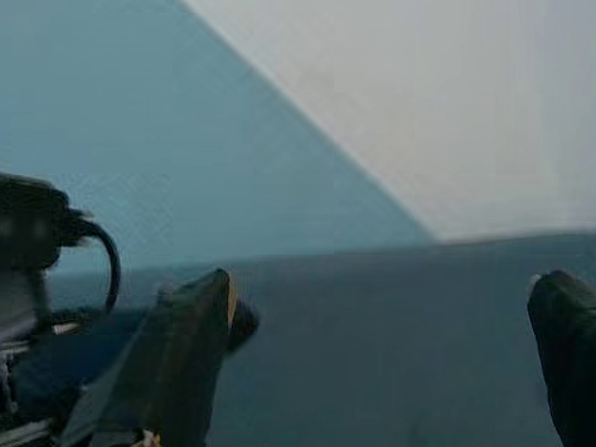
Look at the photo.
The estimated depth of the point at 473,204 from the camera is 80 centimeters.
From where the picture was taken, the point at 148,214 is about 56 centimeters away.
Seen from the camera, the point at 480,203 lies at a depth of 81 centimeters.
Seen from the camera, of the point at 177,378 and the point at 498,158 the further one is the point at 498,158.
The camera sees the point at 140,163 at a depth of 58 centimeters.
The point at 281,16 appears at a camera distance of 69 centimeters.
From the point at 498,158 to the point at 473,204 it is 8 centimeters.
